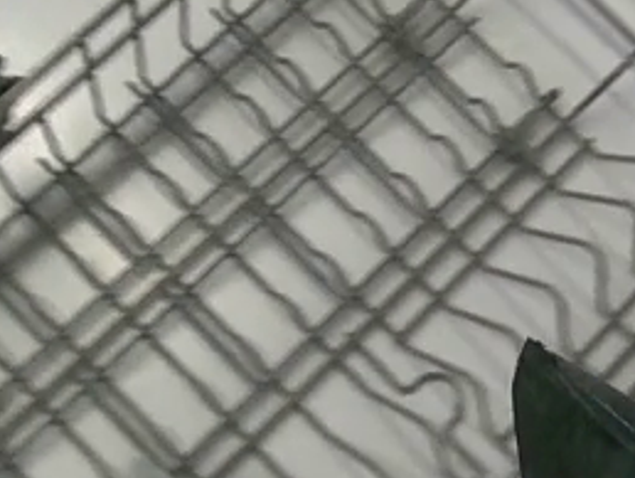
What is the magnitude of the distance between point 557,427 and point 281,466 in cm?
34.3

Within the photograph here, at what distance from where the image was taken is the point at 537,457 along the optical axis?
0.445ft

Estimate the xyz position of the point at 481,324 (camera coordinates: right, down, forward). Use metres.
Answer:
(0.080, 0.042, 0.483)

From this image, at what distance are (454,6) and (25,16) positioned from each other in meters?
0.224

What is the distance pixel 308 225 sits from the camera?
485mm

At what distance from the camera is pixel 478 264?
0.488 metres

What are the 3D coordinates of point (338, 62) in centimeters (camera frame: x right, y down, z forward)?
(1.0, -9.1, 50.6)

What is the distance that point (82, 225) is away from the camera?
0.470 meters

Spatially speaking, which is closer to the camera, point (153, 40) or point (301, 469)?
point (301, 469)

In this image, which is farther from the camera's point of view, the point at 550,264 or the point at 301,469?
the point at 550,264

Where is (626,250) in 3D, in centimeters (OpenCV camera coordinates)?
(15.7, 0.6, 50.2)

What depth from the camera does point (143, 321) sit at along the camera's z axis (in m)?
0.463

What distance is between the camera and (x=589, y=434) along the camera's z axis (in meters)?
0.114

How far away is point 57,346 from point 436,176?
206 millimetres

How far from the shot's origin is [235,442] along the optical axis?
0.456 metres

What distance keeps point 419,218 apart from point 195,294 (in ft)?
0.388

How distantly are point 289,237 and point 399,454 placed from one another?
11.8 centimetres

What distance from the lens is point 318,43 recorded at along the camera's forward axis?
19.97 inches

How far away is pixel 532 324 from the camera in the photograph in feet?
1.598

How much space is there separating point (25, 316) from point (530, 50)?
294 millimetres
